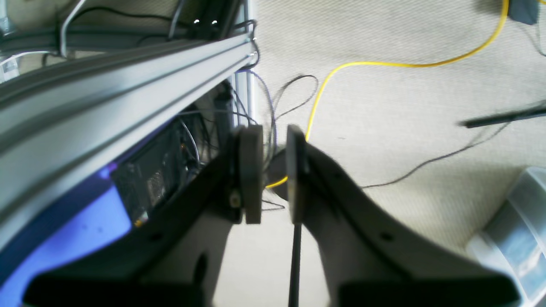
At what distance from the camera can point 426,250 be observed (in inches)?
2.11

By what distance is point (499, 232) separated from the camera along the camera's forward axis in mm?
731

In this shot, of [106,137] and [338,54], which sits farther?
[338,54]

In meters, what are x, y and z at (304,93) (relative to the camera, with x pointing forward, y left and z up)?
(0.641, -0.085, 0.166)

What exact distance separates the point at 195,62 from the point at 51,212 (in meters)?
0.23

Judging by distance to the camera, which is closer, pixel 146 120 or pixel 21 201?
pixel 21 201

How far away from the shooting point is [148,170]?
53.7 centimetres

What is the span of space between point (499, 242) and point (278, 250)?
751 millimetres

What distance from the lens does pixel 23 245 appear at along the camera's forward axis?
4.35 inches

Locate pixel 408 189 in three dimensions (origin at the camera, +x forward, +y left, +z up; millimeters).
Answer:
(749, -435, -116)

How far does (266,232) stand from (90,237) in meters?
0.85

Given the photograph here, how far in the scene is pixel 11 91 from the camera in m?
0.12

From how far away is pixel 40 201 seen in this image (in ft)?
0.42

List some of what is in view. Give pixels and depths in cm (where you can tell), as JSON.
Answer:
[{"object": "aluminium rail", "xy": [106, 85], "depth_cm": 17.1}, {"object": "yellow cable", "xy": [341, 68]}]

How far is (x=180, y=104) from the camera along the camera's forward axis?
0.884ft

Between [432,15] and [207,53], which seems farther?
[432,15]

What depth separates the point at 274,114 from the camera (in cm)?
68.1

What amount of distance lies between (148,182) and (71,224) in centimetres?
45.4
